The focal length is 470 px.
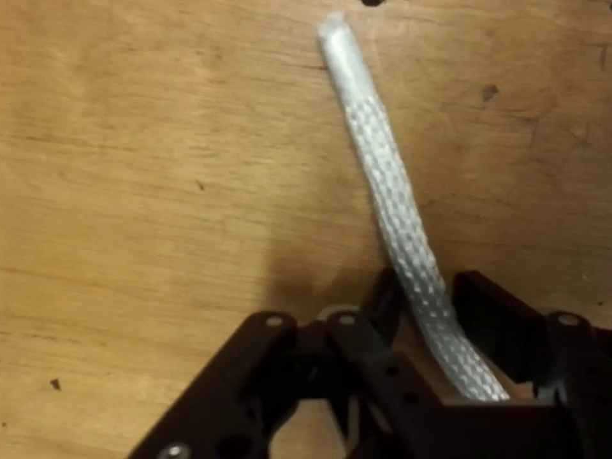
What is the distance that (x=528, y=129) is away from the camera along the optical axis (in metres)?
0.15

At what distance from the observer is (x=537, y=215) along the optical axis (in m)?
0.16

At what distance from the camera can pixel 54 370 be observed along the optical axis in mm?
187

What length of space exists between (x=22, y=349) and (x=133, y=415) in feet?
0.16

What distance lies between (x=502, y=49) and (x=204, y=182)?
10.7cm

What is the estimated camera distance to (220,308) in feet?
0.57

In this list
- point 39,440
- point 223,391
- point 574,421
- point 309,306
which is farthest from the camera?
point 39,440

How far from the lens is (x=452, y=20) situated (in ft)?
0.47

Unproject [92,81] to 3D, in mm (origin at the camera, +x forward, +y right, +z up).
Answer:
(160, -70, 49)

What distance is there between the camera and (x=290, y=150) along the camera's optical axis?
0.16 m

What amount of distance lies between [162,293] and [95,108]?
6.7 cm

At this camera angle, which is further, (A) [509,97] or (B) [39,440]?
(B) [39,440]

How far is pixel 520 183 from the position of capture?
15.4cm

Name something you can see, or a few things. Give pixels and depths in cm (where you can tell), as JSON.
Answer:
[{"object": "white cord", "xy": [400, 210]}, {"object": "grained wooden table", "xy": [126, 192], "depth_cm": 16.8}]

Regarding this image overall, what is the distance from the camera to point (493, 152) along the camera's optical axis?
0.15 metres

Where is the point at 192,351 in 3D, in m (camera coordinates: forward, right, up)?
(0.180, -0.043, -0.046)

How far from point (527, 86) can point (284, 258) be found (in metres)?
0.10
